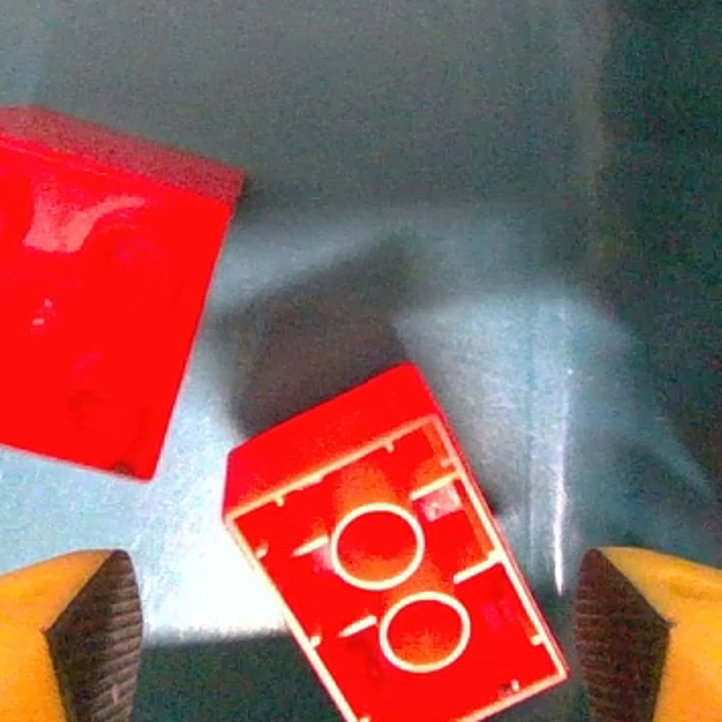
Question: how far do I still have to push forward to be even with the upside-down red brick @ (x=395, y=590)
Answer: 1.0 centimeters

